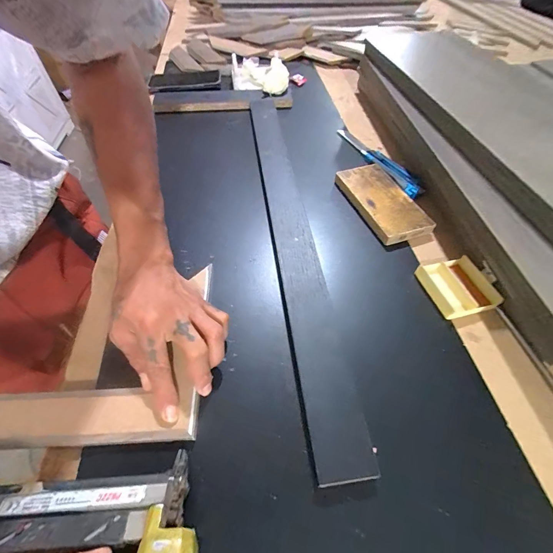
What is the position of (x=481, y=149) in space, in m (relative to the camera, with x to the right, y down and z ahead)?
(0.254, -0.157, 0.373)

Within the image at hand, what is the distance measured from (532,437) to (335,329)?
195mm

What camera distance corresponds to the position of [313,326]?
12.55 inches

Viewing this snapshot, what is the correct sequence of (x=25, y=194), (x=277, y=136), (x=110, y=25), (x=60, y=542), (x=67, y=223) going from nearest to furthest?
(x=60, y=542), (x=110, y=25), (x=25, y=194), (x=67, y=223), (x=277, y=136)

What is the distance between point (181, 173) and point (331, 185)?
0.25 meters

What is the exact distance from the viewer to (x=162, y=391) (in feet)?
0.88

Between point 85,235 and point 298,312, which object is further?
point 85,235

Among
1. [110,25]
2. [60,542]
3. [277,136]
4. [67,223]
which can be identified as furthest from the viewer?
[277,136]

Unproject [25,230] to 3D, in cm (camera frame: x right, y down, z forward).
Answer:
(-28.5, -5.2, 34.2)

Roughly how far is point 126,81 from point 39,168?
16.2 centimetres

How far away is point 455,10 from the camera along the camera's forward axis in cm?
94.7

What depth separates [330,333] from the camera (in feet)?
1.04

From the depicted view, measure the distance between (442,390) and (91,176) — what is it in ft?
2.69

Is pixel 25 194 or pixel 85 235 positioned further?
pixel 85 235

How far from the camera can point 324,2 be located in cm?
86.7

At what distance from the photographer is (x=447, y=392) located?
29.5 centimetres

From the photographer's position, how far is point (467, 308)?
341mm

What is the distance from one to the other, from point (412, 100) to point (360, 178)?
165mm

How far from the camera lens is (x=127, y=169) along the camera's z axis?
316mm

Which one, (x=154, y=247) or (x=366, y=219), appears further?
(x=366, y=219)

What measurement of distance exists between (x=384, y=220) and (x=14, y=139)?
1.495 ft

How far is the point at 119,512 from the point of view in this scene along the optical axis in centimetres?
21.4

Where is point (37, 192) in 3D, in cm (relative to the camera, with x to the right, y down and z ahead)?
(-28.7, -10.0, 36.1)
